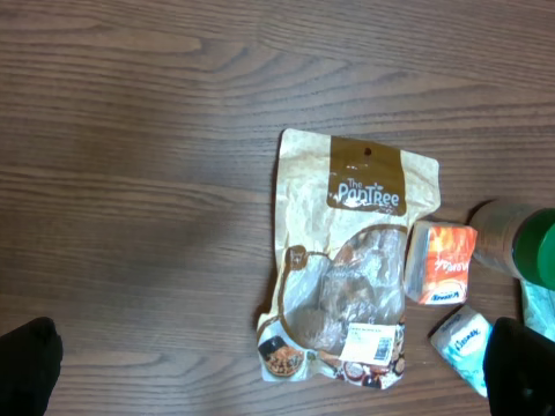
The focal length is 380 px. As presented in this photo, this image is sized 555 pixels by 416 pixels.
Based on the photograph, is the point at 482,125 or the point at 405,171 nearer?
the point at 405,171

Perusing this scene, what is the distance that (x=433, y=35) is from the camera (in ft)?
1.144

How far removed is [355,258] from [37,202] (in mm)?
279

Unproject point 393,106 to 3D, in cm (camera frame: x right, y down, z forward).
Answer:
(10.5, -9.2, 35.1)

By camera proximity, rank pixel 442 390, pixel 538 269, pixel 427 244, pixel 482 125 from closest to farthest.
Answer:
1. pixel 538 269
2. pixel 427 244
3. pixel 482 125
4. pixel 442 390

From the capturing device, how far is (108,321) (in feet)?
1.079

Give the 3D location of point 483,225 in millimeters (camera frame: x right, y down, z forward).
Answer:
(188, 17, 356)

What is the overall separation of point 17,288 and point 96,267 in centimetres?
7.0

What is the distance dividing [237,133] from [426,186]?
17.6 centimetres

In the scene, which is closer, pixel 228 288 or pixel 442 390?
pixel 228 288

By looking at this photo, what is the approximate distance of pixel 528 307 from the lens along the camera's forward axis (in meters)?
0.392

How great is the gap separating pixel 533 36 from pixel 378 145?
0.603ft

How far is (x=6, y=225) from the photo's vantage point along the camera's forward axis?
0.991 feet

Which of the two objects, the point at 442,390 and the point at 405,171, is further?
the point at 442,390

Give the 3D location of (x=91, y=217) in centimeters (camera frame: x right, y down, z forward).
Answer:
(-16.1, 0.9, 31.4)

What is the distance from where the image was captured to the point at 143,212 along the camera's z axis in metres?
0.322

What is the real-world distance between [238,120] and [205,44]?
69mm

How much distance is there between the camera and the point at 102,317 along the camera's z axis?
32.7 centimetres

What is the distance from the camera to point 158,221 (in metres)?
0.325

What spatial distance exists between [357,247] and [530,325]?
0.693 feet

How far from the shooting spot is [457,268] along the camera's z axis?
13.81 inches

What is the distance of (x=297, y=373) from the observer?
338 millimetres

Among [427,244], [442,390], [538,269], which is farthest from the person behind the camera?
[442,390]
